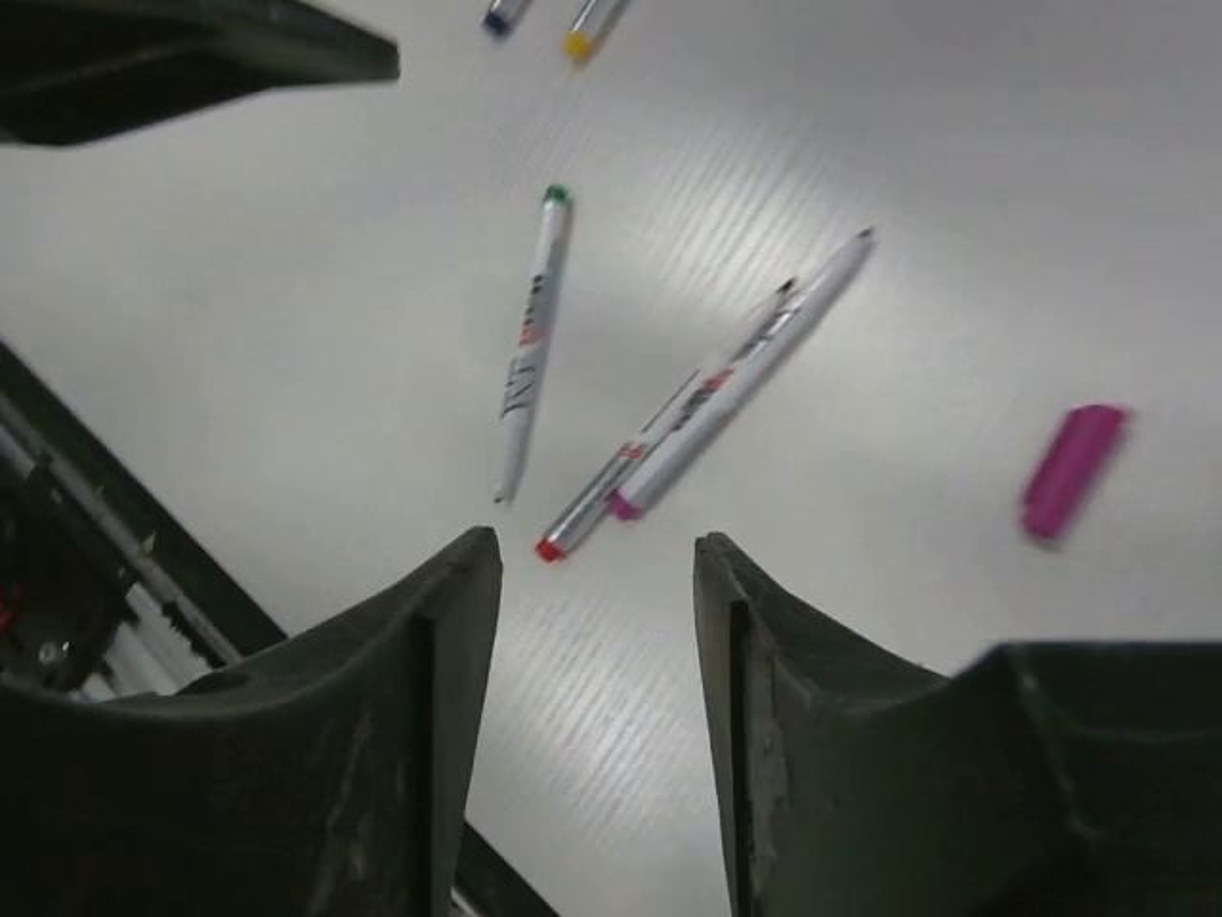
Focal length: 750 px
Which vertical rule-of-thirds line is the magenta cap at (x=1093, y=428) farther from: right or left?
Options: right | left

left

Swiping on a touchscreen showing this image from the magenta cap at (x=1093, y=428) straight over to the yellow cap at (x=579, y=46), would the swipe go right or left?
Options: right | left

left

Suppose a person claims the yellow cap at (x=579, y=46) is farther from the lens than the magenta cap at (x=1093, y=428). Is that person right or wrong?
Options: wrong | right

right

